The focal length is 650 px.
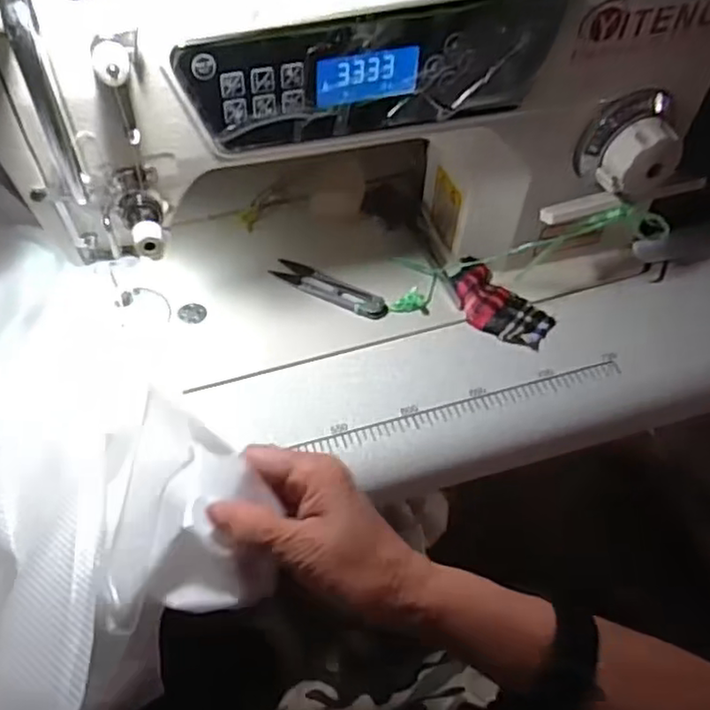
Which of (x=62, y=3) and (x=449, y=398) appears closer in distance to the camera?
(x=62, y=3)

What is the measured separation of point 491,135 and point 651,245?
0.543 feet

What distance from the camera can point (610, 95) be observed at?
1.424 feet

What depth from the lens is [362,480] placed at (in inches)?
16.21

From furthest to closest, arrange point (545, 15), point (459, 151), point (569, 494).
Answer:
point (569, 494) > point (459, 151) > point (545, 15)

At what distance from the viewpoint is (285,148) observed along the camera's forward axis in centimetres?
38.1

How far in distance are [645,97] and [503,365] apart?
18.0cm

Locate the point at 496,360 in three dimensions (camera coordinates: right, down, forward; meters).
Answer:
(0.097, 0.006, 0.463)

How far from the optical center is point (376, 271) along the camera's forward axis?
1.713ft

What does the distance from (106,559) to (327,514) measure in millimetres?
130

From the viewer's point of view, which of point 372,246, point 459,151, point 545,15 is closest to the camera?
point 545,15

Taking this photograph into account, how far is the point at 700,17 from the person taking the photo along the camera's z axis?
0.405 m

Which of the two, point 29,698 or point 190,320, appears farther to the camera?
point 190,320

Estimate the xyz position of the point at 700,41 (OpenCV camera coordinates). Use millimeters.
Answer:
(197, -178, 414)

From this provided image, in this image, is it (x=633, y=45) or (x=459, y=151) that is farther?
(x=459, y=151)

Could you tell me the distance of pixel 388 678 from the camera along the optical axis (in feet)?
1.689

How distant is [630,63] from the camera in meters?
0.417

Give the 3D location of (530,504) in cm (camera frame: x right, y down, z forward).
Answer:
(25.2, 22.0, 95.1)

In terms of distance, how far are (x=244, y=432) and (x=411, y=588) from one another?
0.159 metres

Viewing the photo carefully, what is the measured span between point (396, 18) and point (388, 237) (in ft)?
0.678

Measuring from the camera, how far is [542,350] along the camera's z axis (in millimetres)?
469

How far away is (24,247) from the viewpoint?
463 millimetres

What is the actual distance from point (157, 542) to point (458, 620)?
0.532 ft
